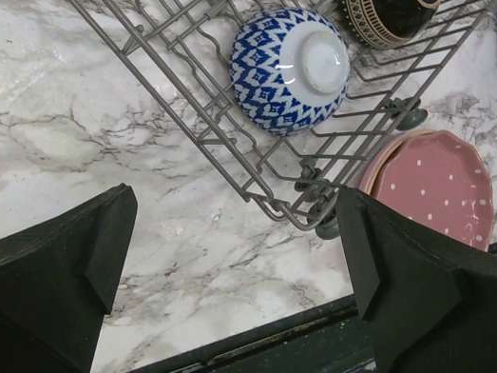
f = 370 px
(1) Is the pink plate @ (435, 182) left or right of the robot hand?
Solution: Right.
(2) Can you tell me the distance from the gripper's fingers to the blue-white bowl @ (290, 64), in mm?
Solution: 168 mm.
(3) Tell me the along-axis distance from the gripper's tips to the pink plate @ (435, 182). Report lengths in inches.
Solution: 6.4 in.
